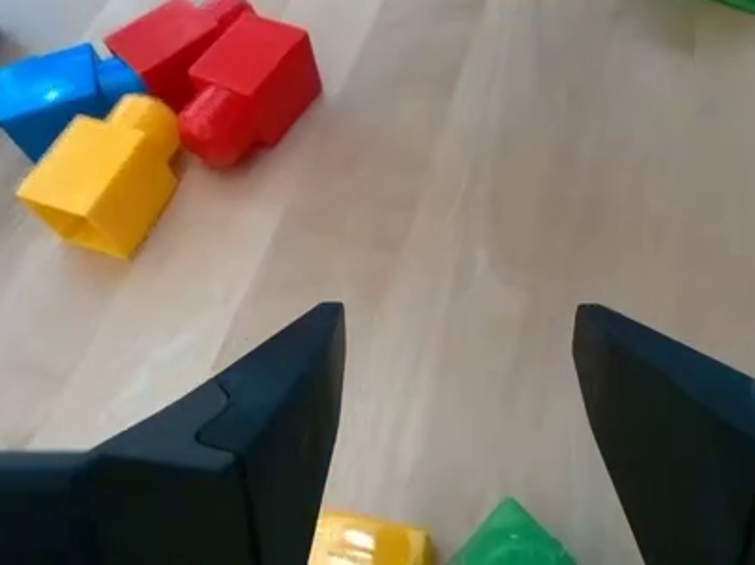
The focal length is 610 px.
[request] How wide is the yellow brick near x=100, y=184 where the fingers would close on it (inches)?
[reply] 2 in
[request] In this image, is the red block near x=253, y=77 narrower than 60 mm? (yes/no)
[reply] yes
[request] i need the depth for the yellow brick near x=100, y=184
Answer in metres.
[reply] 0.20 m
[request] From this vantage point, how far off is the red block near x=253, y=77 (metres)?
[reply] 0.22 m
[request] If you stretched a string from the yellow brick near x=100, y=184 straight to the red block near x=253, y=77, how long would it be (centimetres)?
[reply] 7 cm
